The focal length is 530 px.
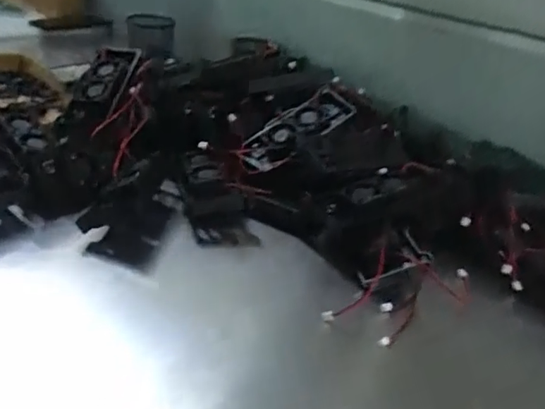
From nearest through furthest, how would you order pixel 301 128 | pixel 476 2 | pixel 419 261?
pixel 419 261
pixel 301 128
pixel 476 2

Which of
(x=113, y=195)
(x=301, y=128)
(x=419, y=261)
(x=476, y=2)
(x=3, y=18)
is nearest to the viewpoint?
(x=419, y=261)

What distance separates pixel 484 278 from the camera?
1.783 feet

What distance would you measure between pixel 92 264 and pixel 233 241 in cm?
14.5

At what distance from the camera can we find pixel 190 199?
56.6 cm

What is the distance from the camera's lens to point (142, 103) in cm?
65.5

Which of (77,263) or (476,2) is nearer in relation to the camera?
(77,263)

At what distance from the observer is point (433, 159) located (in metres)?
0.630

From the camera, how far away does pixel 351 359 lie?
1.941 ft

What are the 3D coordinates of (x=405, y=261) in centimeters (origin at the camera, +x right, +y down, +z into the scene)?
(13.0, 5.6, 51.8)

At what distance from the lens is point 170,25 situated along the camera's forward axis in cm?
97.8

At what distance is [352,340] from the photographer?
1.921 feet

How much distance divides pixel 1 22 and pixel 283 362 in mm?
1125

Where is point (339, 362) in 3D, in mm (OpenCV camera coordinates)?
(75, 177, 593)

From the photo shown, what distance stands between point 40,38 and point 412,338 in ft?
3.338

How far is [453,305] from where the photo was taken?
1.775ft

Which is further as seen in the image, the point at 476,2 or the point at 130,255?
the point at 476,2

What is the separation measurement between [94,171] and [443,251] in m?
0.389

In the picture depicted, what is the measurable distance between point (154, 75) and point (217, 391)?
0.382 meters

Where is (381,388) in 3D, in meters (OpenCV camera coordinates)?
(0.119, 0.202, 0.581)

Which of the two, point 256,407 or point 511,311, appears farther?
point 256,407

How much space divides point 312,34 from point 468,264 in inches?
25.53

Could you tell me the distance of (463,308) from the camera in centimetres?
53.8
